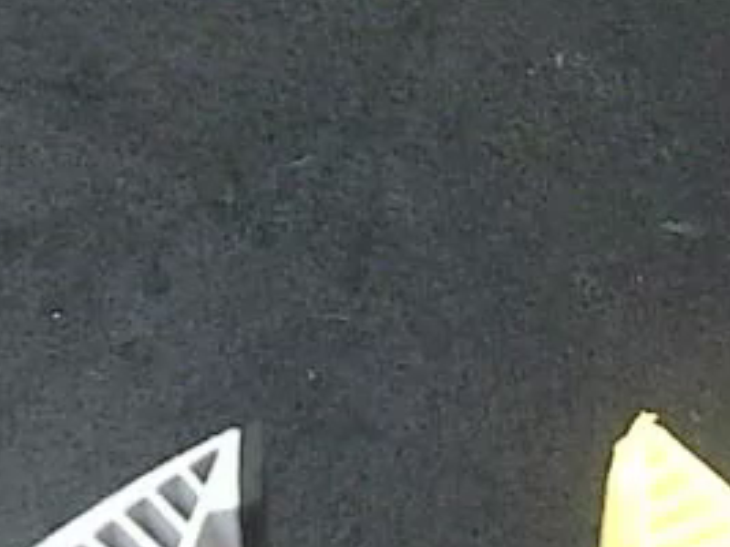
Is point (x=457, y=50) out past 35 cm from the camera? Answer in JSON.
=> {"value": false}
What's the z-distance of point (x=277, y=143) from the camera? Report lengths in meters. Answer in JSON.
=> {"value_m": 0.239}
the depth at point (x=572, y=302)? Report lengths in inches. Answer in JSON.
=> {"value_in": 9.2}
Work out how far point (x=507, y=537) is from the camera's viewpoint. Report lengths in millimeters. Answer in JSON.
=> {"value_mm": 209}
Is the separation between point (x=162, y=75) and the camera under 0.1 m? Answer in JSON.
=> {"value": false}
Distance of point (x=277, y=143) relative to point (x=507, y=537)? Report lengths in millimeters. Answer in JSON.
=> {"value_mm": 86}
